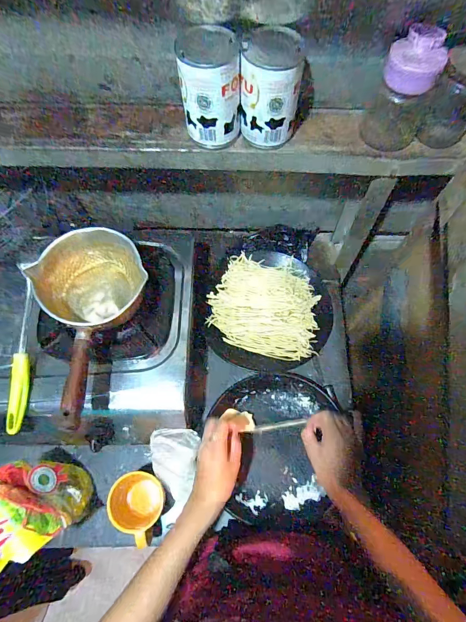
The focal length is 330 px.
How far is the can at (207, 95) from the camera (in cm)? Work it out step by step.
Endpoints: (205, 25), (210, 149)
Real size: about 15.4 cm
Size in the image = sqrt((210 - 205)^2 + (149 - 25)^2) = 124 px
Distance = focal length * real size / size in the image = 330 * 15.4 / 124 = 41.0 cm
